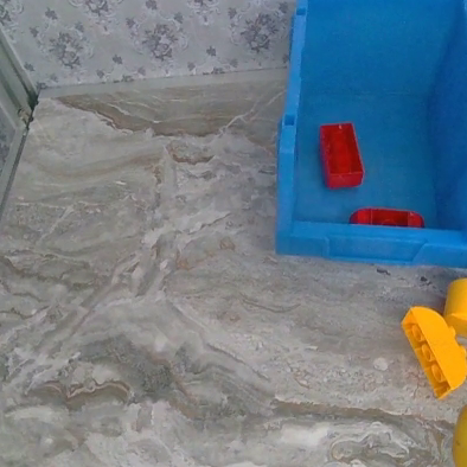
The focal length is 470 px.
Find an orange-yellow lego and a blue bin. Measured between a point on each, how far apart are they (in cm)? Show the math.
Orange-yellow lego: pixel (441, 358), depth ~ 32.6 cm
Blue bin: pixel (404, 63), depth ~ 46.1 cm
Gap across the image ~ 26.7 cm
Depth gap = 46.1 - 32.6 = 13.5 cm
Distance = sqrt(gap across the image**2 + depth gap**2) = sqrt(26.7**2 + 13.5**2) = 29.9 cm
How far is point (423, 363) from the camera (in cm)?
35.3
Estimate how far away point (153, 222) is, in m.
0.455
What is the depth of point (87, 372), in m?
0.386
